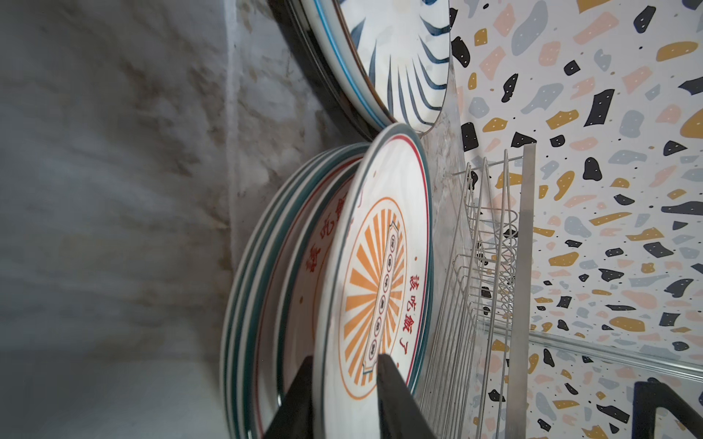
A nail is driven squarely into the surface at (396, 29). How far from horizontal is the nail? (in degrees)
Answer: 87
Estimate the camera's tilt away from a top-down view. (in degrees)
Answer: 54
